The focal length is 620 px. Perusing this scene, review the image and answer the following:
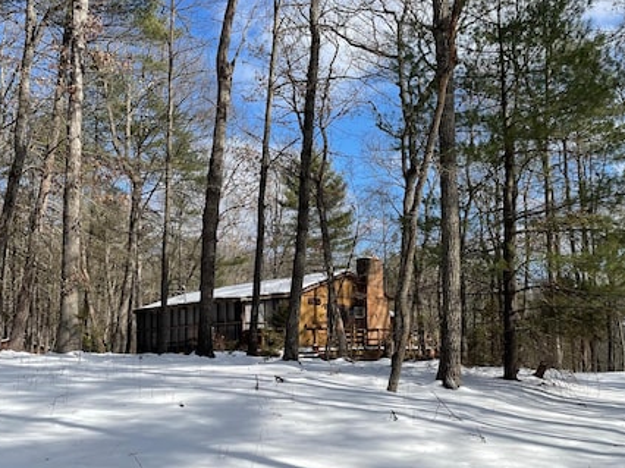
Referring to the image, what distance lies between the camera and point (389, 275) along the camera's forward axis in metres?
32.5

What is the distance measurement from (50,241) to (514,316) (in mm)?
18986

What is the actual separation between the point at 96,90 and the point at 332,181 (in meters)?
12.4

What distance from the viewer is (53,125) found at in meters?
15.4

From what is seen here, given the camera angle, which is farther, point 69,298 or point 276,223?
point 276,223

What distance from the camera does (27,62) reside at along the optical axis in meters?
13.3

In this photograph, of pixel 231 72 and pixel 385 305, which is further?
pixel 385 305

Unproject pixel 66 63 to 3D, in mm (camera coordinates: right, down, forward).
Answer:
(-5364, -3700, 13878)

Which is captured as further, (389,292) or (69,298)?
(389,292)

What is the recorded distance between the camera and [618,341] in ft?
101

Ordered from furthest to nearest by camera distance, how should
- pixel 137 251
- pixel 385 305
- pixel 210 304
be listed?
pixel 385 305 > pixel 137 251 > pixel 210 304

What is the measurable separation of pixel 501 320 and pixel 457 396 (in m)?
2.79

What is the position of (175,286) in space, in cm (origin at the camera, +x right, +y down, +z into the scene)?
(-843, 329, 3810)

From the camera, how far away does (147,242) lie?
29479 mm

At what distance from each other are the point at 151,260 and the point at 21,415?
30.8 m

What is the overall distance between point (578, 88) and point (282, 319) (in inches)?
597

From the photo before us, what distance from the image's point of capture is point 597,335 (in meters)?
10.2

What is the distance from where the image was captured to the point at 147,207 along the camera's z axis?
25.0 m

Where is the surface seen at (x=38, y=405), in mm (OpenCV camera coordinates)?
(-2581, 1625, 5815)

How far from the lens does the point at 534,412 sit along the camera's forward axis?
25.7 ft

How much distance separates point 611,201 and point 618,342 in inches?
950

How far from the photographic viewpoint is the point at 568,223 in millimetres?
10025

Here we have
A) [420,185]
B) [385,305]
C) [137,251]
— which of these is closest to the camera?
[420,185]
